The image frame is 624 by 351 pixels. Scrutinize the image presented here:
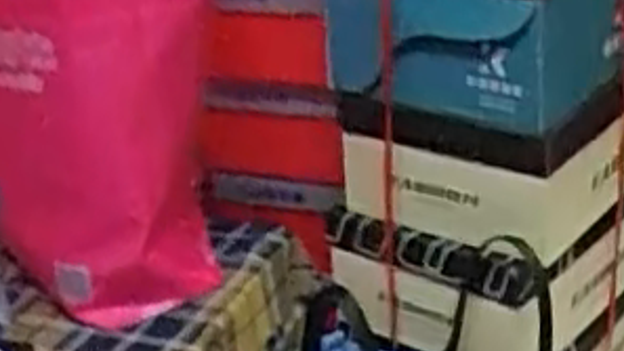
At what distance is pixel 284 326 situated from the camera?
120.7cm

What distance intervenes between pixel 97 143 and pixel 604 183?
44.5cm

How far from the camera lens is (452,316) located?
43.24 inches

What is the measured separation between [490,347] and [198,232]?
28.7 centimetres

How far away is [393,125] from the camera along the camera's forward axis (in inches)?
42.03

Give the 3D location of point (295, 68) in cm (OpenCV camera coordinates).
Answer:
(-1.6, -10.5, 117.3)

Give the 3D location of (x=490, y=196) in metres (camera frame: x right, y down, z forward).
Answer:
(0.154, 0.018, 1.026)

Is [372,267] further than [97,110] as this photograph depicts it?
Yes

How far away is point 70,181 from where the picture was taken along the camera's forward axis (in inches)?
41.10

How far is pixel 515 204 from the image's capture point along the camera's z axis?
1.009 metres

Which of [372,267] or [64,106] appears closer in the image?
[64,106]

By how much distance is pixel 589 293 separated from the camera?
1.108 m

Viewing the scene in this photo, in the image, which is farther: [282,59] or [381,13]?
[282,59]

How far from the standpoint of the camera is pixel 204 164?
134.7cm

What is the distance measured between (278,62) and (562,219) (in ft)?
1.121

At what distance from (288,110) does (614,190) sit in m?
0.334

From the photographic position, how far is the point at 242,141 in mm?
1288

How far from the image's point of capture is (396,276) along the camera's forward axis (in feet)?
3.677

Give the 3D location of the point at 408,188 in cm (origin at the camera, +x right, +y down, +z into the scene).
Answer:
(8.7, 1.1, 107.5)

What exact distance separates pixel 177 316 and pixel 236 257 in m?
0.110

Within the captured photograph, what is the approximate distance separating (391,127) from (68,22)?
294mm
